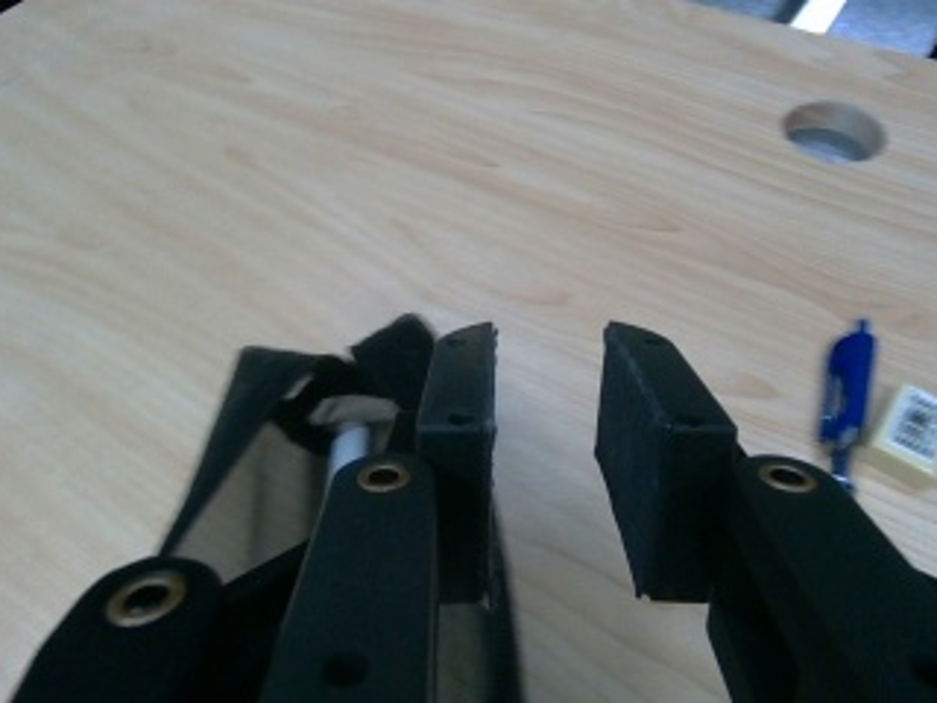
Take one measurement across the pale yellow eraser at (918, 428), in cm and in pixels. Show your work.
Actual size ≈ 3.2 cm
Opposite edges: (895, 476), (934, 397)
Apparent size = √((934 - 895)² + (476 - 397)²) = 88 px
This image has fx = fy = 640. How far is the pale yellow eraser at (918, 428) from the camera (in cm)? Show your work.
Depth = focal length · actual size / apparent size = 640 · 3.2 / 88 = 23.3 cm
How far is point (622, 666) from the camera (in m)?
0.20
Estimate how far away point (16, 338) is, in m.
0.29
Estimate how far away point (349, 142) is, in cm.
35.0
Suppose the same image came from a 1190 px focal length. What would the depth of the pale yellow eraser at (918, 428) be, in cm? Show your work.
Depth = focal length · actual size / apparent size = 1190 · 3.2 / 88 = 43.3 cm
